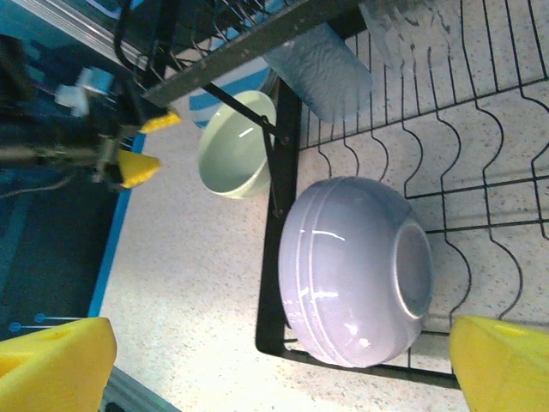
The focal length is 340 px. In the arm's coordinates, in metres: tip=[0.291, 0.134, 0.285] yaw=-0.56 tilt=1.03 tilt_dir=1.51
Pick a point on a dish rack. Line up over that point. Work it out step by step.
Dish rack: pixel (450, 133)
Spot straight below the gripper: (473, 341)
Offset right in the picture ≈ 0.023 m (measured parallel to the ground, though from here the point appears left of the landing spot)
Offset up in the picture ≈ 0.197 m
Picture right, in the arm's axes = (cos(yaw), sin(yaw)) = (cos(-0.56), sin(-0.56)) = (0.847, -0.531)
Picture up, in the arm's axes = (-sin(yaw), cos(yaw)) = (0.531, 0.847)
Move = offset right × picture right + offset up × picture up = 0.023 × (0.847, -0.531) + 0.197 × (0.531, 0.847) = (0.124, 0.155) m
New position = tip + move = (0.291, 0.134) + (0.124, 0.155) = (0.415, 0.289) m
Length of the move = √(0.124² + 0.155²) = 0.198 m
Lined up already (within 0.02 m)? 0.198 ≥ 0.02, so no
